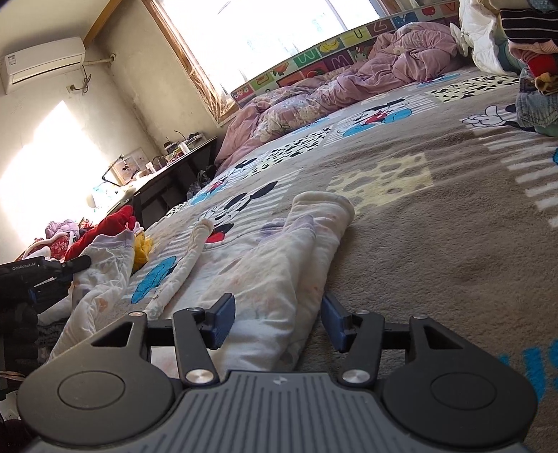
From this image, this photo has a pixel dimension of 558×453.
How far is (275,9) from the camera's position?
132.0 centimetres

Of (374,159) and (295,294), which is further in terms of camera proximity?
(374,159)

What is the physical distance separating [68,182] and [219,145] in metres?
1.20

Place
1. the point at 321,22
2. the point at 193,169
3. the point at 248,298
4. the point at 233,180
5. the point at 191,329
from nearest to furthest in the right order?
the point at 191,329
the point at 248,298
the point at 233,180
the point at 321,22
the point at 193,169

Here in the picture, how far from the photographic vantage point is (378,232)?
21.4cm

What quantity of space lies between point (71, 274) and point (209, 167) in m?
1.71

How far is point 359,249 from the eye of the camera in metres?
0.21

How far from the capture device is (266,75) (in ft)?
5.09

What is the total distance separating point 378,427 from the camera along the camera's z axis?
0.124 feet

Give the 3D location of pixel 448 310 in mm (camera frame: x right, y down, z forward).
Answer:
(90, 44, 115)

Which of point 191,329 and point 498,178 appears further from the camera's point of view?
point 498,178

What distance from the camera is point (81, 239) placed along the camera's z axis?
0.48 metres

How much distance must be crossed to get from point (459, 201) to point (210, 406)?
0.22 metres

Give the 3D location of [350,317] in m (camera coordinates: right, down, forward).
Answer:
(0.026, 0.033, 0.091)

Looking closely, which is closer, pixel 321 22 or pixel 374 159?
pixel 374 159

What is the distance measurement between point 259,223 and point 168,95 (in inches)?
81.08

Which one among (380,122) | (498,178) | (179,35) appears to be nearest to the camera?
(498,178)

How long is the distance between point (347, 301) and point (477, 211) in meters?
0.12

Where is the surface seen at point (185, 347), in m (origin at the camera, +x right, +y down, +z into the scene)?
(-0.027, 0.034, 0.067)

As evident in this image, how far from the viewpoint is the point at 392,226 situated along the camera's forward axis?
0.21 metres

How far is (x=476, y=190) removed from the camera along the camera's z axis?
181 millimetres

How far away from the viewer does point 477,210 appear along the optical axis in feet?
0.54

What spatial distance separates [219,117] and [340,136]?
1.51 m
